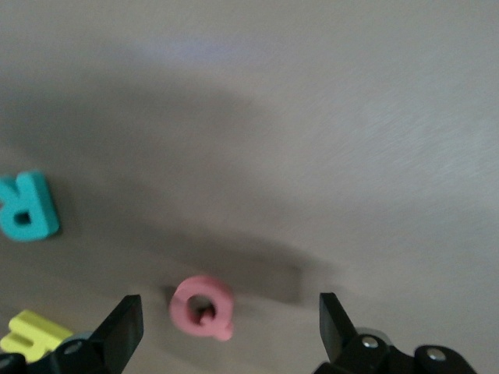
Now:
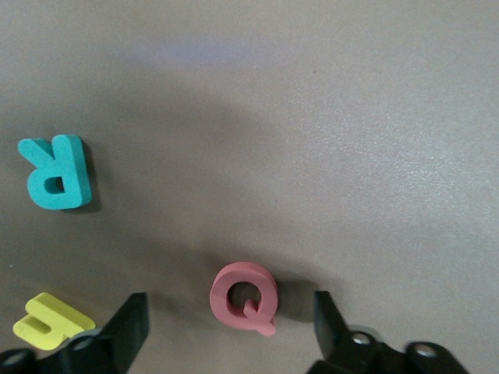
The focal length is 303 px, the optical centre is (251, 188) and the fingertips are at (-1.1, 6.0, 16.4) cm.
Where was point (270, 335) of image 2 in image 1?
[227, 339]
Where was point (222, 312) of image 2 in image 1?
[181, 321]
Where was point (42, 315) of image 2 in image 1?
[25, 330]
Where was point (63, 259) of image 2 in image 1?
[39, 281]
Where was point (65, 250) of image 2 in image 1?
[40, 273]
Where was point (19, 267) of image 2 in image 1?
[0, 291]
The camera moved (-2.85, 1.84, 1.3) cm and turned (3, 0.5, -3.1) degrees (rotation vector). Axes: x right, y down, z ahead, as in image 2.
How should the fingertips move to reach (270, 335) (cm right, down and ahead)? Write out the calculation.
Match in image 1: (227, 339)
Lens distortion: small
Corrected for the turn = (227, 339) rotated by (-3, -0.5, 3.1) degrees = (215, 358)
Parallax in x = 215 − 270 = -55 px
Pixels from centre = 215 − 251 = -36 px
Depth = (focal length × move right − pixels from centre × move ahead) ÷ parallax = (303 × (-2.85) − (-36) × 1.3) ÷ (-55) = (-863.55 − (-46.8)) ÷ (-55) = -816.75 ÷ (-55) = 14.8 cm
Right of the camera = (x − centre x) × depth ÷ focal length = (270 − 251) × 14.8 ÷ 303 = 0.9 cm
Down from the camera = (y − centre y) × depth ÷ focal length = (335 − 188) × 14.8 ÷ 303 = 7.2 cm
Offset = (right, down, depth) − fingertips = (0.9, 7.2, 14.8) − (-1.1, 6.0, 16.4) = (2.0, 1.2, -1.6) cm
Would closing now pinch that exact spot? maybe
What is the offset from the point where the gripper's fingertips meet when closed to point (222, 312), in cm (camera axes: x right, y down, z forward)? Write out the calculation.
Match in image 1: (181, 321)
Lens distortion: small
Corrected for the turn = (181, 321) rotated by (-3, -0.5, 3.1) degrees = (169, 336)
Parallax in x = 169 − 222 = -53 px
Pixels from centre = 169 − 251 = -82 px
Depth = (focal length × move right − pixels from centre × move ahead) ÷ parallax = (303 × (-2.85) − (-82) × 1.3) ÷ (-53) = (-863.55 − (-106.6)) ÷ (-53) = -756.95 ÷ (-53) = 14.3 cm
Right of the camera = (x − centre x) × depth ÷ focal length = (222 − 251) × 14.3 ÷ 303 = -1.4 cm
Down from the camera = (y − centre y) × depth ÷ focal length = (312 − 188) × 14.3 ÷ 303 = 5.9 cm
Offset = (right, down, depth) − fingertips = (-1.4, 5.9, 14.3) − (-1.1, 6.0, 16.4) = (-0.3, -0.1, -2.1) cm
Would closing now pinch that exact spot? yes
